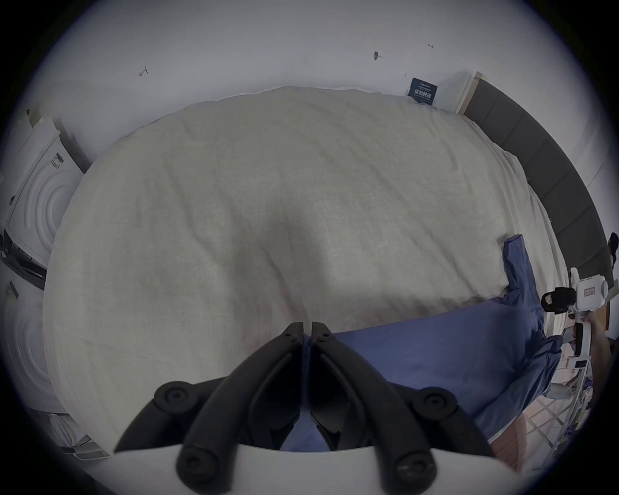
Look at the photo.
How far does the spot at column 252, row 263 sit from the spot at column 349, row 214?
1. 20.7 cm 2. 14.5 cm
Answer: 2
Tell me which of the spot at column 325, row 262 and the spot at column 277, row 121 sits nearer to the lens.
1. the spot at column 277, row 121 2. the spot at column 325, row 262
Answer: 2
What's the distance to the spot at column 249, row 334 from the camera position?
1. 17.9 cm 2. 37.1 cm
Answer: 1
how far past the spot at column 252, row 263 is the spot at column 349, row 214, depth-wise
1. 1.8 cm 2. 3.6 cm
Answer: 2
